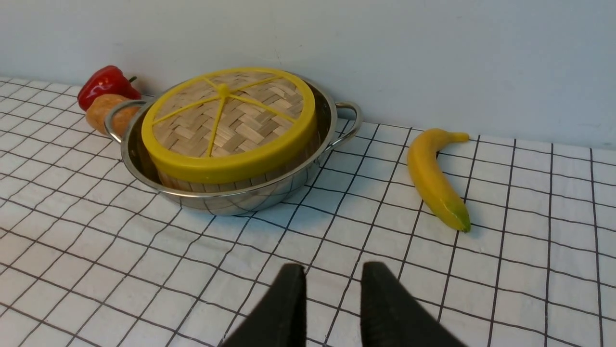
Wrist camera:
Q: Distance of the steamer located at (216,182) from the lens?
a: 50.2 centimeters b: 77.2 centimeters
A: a
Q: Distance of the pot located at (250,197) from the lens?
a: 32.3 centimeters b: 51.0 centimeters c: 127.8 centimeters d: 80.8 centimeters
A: b
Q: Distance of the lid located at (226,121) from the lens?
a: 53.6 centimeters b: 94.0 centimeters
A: a
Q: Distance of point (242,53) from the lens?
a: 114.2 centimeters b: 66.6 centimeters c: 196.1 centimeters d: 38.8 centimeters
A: b
